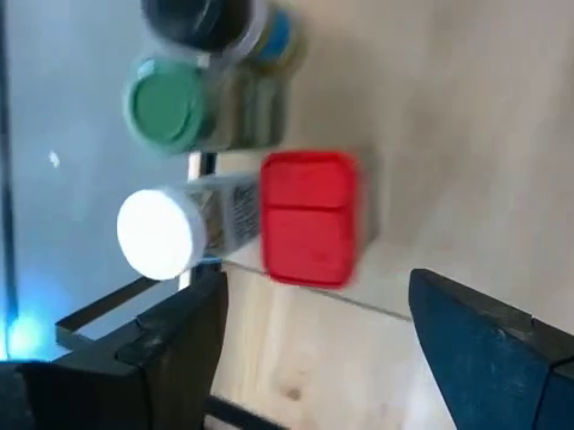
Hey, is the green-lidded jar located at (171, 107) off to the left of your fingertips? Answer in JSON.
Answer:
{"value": true}
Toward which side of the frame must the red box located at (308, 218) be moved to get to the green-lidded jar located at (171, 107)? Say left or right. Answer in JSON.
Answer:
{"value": "left"}
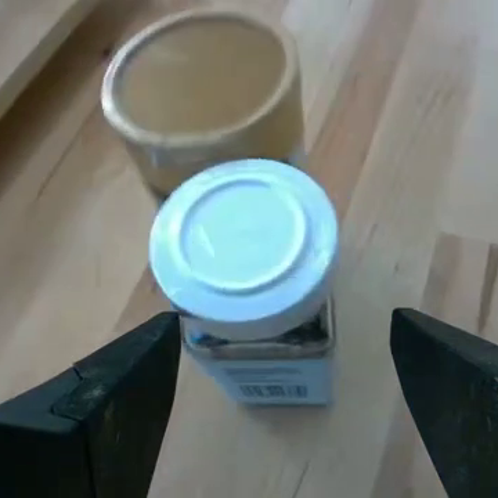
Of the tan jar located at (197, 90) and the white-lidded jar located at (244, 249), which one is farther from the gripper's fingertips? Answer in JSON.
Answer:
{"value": "tan jar"}
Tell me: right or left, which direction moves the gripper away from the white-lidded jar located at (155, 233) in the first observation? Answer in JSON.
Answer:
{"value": "right"}
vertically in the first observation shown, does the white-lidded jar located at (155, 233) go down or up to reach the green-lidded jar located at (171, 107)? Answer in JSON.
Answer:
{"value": "up"}
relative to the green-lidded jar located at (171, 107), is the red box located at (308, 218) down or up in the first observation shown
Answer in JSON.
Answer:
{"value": "down"}
